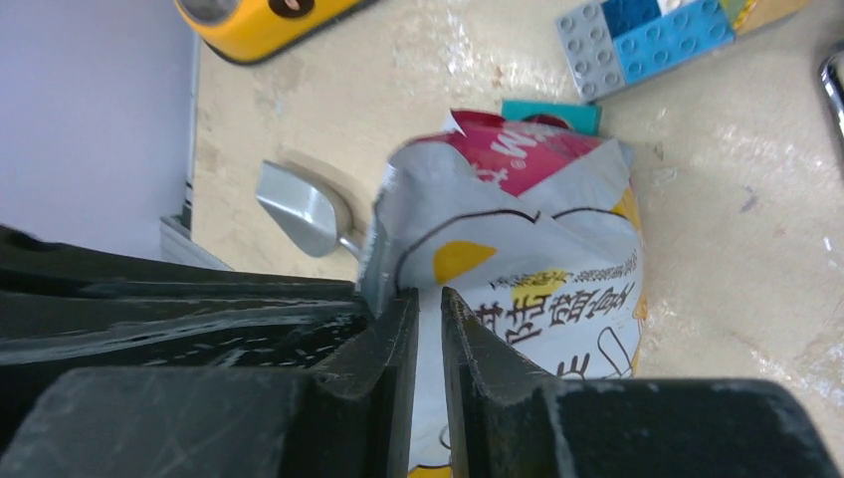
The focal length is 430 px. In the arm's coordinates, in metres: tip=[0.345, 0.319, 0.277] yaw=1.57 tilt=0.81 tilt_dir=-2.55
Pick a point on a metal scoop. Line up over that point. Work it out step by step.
Metal scoop: at (306, 206)
Spot straight below the gripper: (425, 321)
Gap right in the image ~ -0.299 m
Gap up in the image ~ 0.011 m
Image right, in the arm's axes = (cos(yaw), sin(yaw)) = (cos(1.57), sin(1.57)) = (0.001, 1.000)
Image up, in the arm's axes = (-sin(yaw), cos(yaw)) = (-1.000, 0.001)
Move = gap right * image right + gap up * image up = -0.299 * (0.001, 1.000) + 0.011 * (-1.000, 0.001) = (-0.011, -0.299) m
Goal = tip + move = (0.345, 0.319) + (-0.011, -0.299) = (0.334, 0.020) m
Distance to move = sqrt((-0.011)**2 + (-0.299)**2) = 0.299 m
Lined up already (within 0.02 m)? 0.299 >= 0.02, so no
